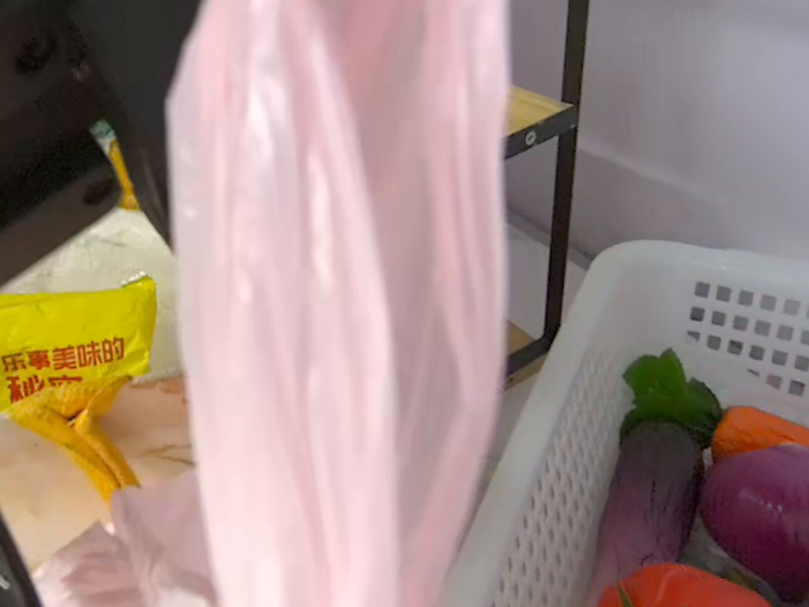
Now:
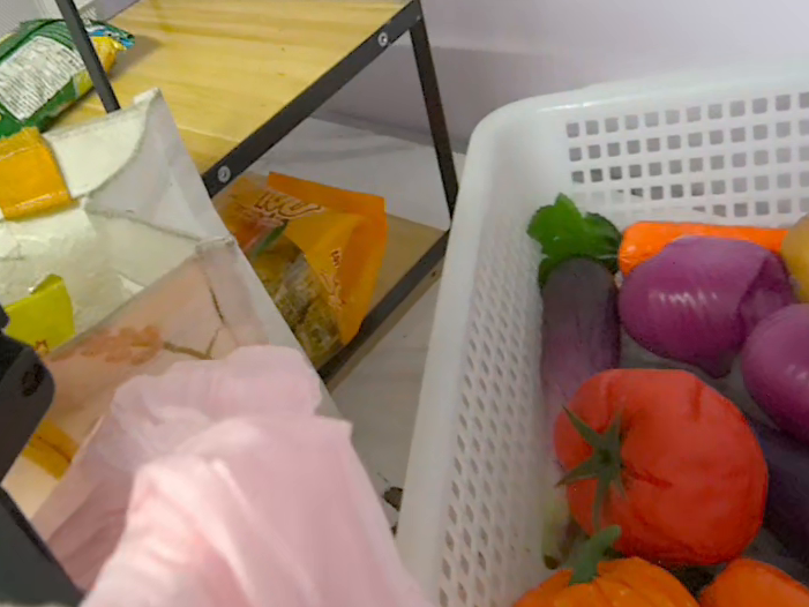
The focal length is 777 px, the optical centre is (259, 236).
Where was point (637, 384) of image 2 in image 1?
[704, 594]
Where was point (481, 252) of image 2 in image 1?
[574, 387]
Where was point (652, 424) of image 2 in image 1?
out of view
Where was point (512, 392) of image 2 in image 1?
[565, 542]
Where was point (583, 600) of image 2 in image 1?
out of view
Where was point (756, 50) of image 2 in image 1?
out of view
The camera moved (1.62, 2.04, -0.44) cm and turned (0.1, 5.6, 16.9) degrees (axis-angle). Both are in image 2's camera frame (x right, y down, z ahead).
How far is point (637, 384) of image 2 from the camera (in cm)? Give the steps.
Match in image 1: (704, 594)
Lens distortion: small, but non-square pixels can throw off triangulation
Depth by eye ≈ 31.5 cm
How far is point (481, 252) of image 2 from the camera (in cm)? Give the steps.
Match in image 1: (574, 387)
Lens distortion: small, but non-square pixels can throw off triangulation
Depth by eye ≈ 39.1 cm
